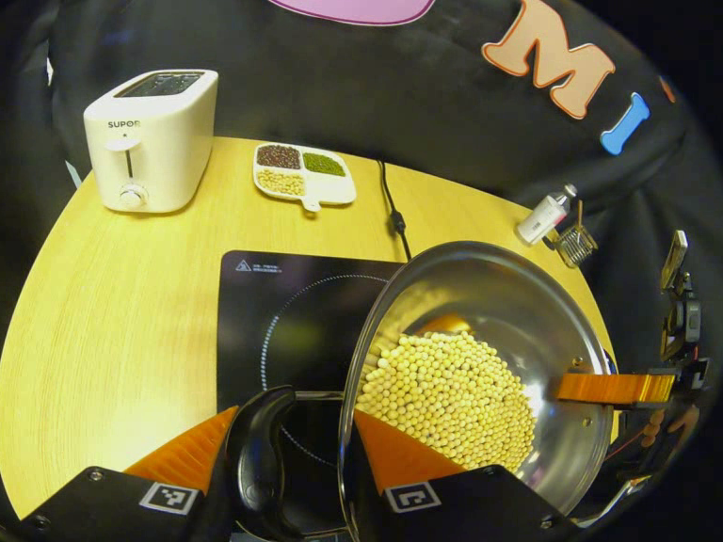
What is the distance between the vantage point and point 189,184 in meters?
0.258

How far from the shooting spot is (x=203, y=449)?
81mm

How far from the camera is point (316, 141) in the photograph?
0.464 meters

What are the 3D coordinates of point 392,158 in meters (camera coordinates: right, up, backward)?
(0.064, 0.228, -0.510)

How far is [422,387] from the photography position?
0.626ft

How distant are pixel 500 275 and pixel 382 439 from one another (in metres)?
0.169

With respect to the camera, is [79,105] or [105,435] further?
[79,105]

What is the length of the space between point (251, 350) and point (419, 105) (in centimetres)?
47.4

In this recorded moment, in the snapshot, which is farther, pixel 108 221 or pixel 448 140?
pixel 448 140

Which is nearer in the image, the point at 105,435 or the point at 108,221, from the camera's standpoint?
the point at 105,435

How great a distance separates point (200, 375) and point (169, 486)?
14.1 cm

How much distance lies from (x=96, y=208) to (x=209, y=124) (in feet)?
0.580

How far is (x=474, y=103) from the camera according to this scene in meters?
0.422

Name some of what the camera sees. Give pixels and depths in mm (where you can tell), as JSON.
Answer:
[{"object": "white toaster", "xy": [151, 142], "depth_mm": 182}, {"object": "wire basket", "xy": [574, 243]}, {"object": "black induction cooktop", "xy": [292, 316]}, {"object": "yellow table", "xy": [113, 316], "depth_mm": 172}, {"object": "small bottle", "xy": [544, 217], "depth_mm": 484}, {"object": "steel pot", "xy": [518, 307], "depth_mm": 236}]

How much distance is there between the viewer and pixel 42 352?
0.122m

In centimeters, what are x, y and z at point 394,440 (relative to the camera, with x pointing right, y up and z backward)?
(1.7, -7.4, -10.1)

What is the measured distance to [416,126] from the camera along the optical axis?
0.458 metres

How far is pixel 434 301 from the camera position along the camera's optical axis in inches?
8.44
